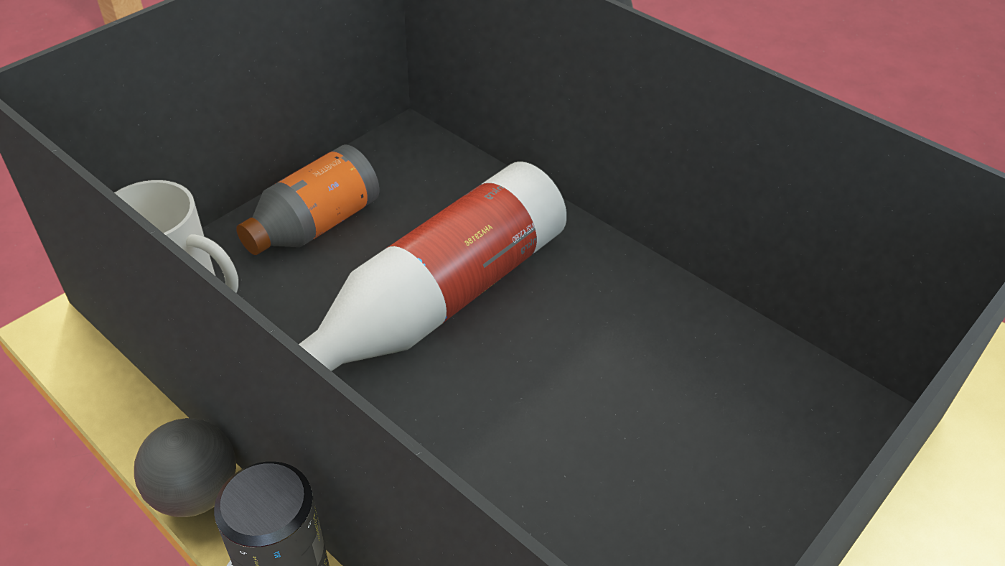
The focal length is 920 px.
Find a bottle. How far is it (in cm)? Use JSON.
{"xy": [440, 267], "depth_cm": 71.9}
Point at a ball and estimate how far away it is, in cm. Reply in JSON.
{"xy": [184, 467], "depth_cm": 60.1}
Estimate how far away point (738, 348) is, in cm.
75.8
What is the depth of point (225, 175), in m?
0.83
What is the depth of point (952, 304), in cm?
65.0
